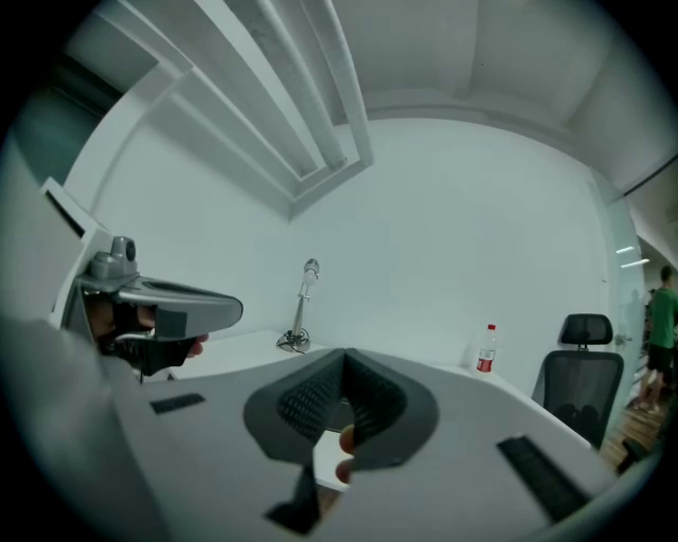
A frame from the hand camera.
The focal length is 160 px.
What's the range from the camera to pixel (291, 237)? Use a full sentence. The camera's distance to pixel (291, 237) comes out to 38.9 inches.
From the camera, how far is pixel (402, 355)? Use a full sentence. From the viewpoint of this photo, pixel (402, 355) is 26.6 inches away.
Looking at this photo, would you say pixel (382, 210) is nearer to the camera than pixel (217, 182)? no
closest to cam between pixel (340, 228) and pixel (292, 335)? Use a full sentence. Looking at pixel (340, 228) and pixel (292, 335), what sits nearer the lens is pixel (292, 335).
camera to pixel (427, 333) distance pls
Use a full sentence. Along the camera's viewing axis, pixel (427, 333) is 26.0 inches out.
how far away is pixel (292, 335) from pixel (382, 210)
Use a full sentence. From pixel (382, 210) to pixel (292, 335) it is 31.1 inches.
